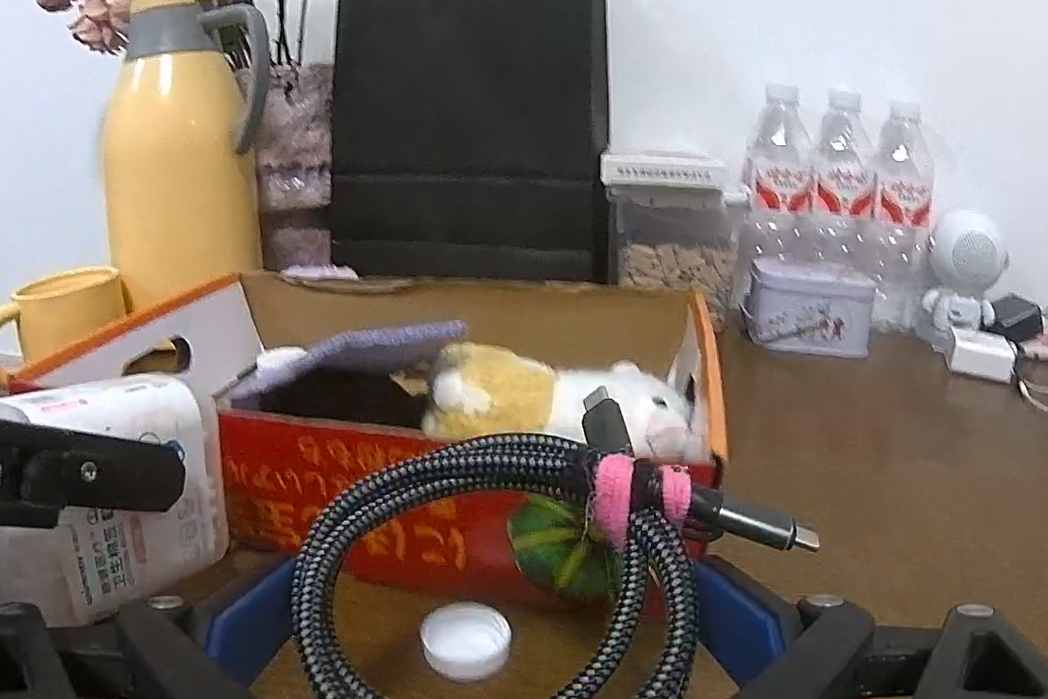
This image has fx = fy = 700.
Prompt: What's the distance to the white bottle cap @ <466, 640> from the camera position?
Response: ~22 cm

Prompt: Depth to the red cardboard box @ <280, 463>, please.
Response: ~25 cm

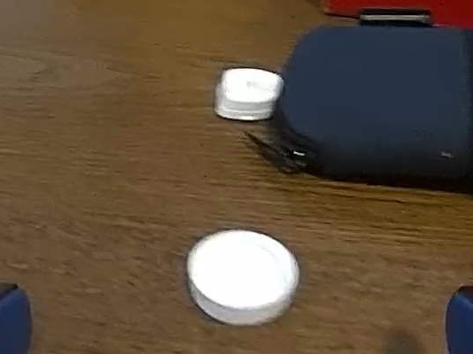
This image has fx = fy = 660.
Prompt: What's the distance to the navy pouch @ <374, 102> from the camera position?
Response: ~22 cm

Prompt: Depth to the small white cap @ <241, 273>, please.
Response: ~18 cm

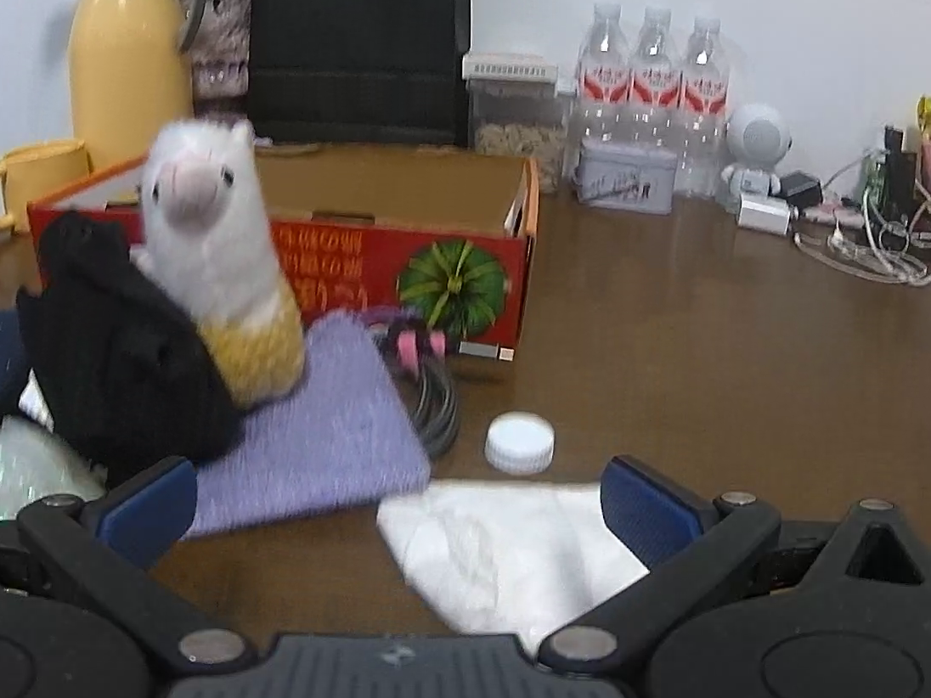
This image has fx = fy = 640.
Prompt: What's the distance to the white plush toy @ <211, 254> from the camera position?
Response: ~23 cm

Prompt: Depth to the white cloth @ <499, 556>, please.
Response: ~19 cm

